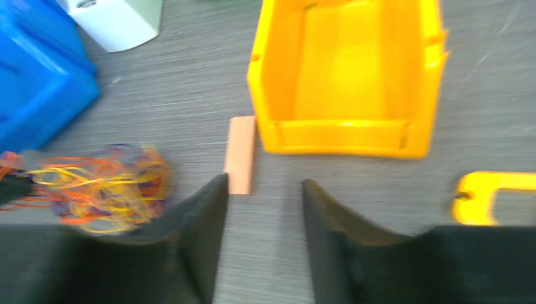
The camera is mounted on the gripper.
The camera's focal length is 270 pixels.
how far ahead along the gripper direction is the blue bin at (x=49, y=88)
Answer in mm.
The blue bin at (x=49, y=88) is 178 mm ahead.

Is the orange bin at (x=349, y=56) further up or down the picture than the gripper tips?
The orange bin at (x=349, y=56) is further up in the picture.

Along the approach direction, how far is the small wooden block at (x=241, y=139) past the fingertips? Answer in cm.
Approx. 9.1 cm.

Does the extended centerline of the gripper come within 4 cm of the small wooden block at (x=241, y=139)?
Nope

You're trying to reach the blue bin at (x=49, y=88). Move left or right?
My answer: left.

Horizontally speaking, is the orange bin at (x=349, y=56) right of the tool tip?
Yep

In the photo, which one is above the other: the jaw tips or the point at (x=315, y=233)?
The jaw tips appear above the point at (x=315, y=233) in the photo.

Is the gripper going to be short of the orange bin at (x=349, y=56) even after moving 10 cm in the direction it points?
Yep

